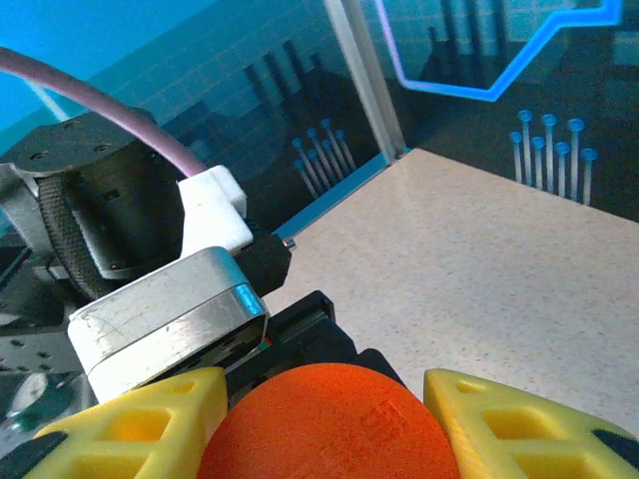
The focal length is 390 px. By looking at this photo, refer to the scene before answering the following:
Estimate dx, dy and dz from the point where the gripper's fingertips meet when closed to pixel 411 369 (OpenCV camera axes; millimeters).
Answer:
(111, 122, 390)

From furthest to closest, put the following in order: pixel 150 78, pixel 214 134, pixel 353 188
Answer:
pixel 353 188, pixel 214 134, pixel 150 78

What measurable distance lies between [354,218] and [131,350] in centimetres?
67.6

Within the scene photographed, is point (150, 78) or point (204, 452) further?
point (150, 78)

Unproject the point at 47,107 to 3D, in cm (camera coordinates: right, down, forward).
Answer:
(-40.3, -20.1, 56.9)

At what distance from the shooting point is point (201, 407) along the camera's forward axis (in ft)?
0.234

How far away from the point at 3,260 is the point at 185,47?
533mm

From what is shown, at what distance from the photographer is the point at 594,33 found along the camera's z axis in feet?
1.341

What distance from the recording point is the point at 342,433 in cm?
7.4

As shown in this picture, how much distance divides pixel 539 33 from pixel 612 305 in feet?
1.075

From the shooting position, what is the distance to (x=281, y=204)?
0.830 meters

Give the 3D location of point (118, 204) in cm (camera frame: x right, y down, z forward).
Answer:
(-8.1, -1.6, 15.6)

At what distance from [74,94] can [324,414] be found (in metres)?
0.120

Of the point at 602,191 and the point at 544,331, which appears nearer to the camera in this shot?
the point at 544,331

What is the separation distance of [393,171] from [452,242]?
0.851ft

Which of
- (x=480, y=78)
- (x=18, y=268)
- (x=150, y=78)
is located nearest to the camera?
(x=18, y=268)

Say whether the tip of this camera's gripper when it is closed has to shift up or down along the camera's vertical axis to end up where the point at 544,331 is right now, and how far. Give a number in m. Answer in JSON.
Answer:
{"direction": "down", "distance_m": 0.068}

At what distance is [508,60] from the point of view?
516 mm

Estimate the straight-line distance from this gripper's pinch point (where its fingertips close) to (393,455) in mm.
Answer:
26

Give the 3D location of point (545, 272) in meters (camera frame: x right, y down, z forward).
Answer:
(0.291, 0.038, 0.502)

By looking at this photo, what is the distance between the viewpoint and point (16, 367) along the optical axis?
0.190 meters

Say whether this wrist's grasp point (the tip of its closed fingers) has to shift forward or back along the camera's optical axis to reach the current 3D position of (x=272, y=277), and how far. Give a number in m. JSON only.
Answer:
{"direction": "forward", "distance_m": 0.025}

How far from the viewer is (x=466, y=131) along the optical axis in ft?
2.200

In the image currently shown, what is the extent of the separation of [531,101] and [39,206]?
57.2cm

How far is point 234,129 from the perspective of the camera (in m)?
0.717

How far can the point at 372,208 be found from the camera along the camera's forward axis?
0.749 m

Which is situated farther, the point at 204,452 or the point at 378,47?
the point at 378,47
